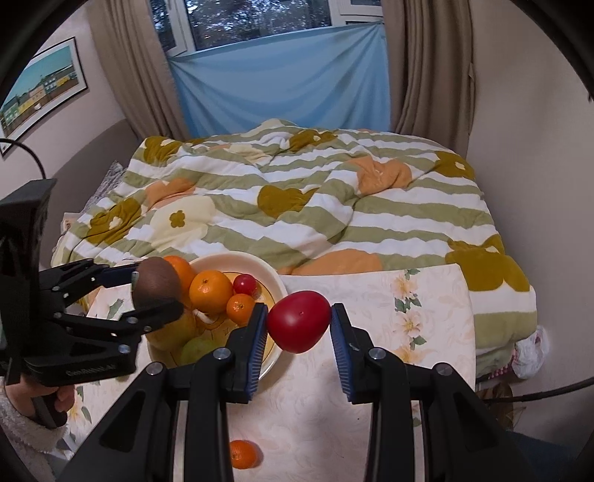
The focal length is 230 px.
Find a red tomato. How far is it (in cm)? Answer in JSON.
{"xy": [297, 320], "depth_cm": 10.2}
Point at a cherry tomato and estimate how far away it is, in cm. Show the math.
Location: (244, 285)
Opposite edges: (234, 281), (258, 287)
Apparent span = sqrt((258 - 234)**2 + (287 - 281)**2) = 25 px
Real span ~ 3.2 cm
Distance from the camera = focal length * real span / apparent span = 230 * 3.2 / 25 = 29.4 cm
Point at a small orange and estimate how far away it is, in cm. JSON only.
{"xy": [211, 288], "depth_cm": 26.2}
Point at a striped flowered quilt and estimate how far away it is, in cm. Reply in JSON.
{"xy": [312, 201], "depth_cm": 60.9}
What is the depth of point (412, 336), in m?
0.235
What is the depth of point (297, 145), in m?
0.950
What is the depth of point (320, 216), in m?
0.564
